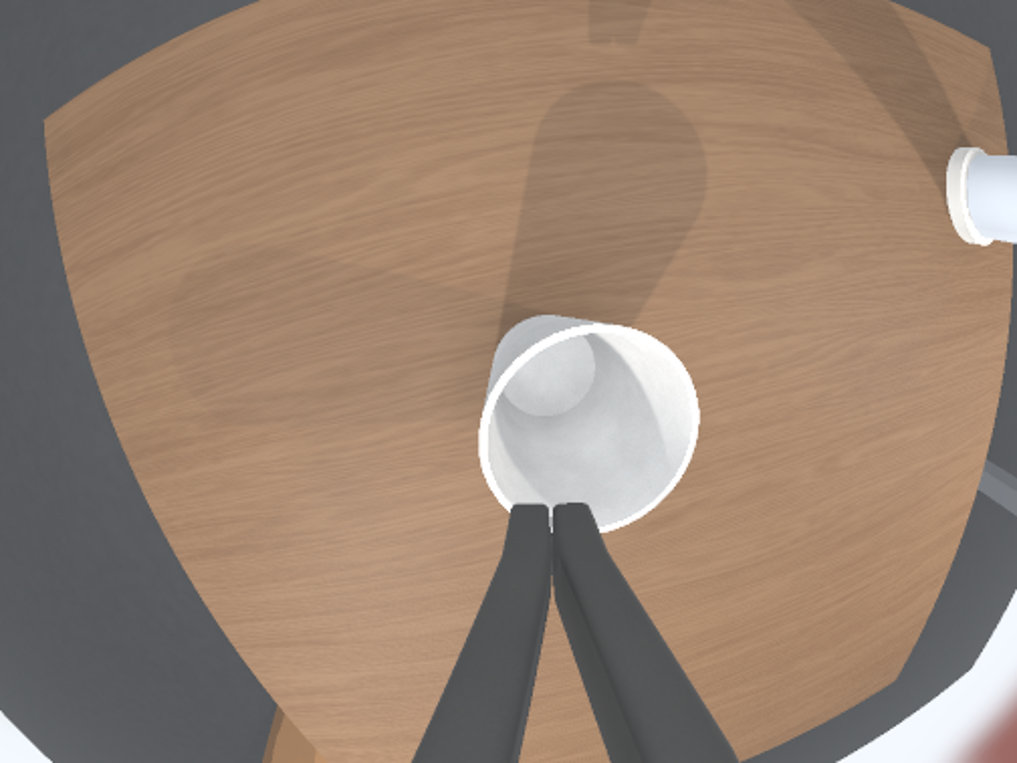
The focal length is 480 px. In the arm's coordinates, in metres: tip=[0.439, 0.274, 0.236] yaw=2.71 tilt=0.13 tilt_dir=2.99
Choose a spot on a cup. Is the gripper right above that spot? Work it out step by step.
Cup: pixel (586, 418)
Going straight down, the gripper lands at: (498, 374)
Offset right in the picture ≈ 0.048 m
Offset up in the picture ≈ -0.024 m
Picture right, in the arm's axes = (cos(yaw), sin(yaw)) = (cos(2.71), sin(2.71)) = (-0.908, 0.418)
Picture up, in the arm's axes = (-sin(yaw), cos(yaw)) = (-0.418, -0.908)
Move = offset right * picture right + offset up * picture up = 0.048 * (-0.908, 0.418) + (-0.024) * (-0.418, -0.908) = (-0.034, 0.042) m
Goal = tip + move = (0.439, 0.274) + (-0.034, 0.042) = (0.405, 0.316) m
Length of the move = sqrt((-0.034)^2 + 0.042^2) = 0.054 m
Lined up (within 0.02 m)? 0.054 >= 0.02, so no
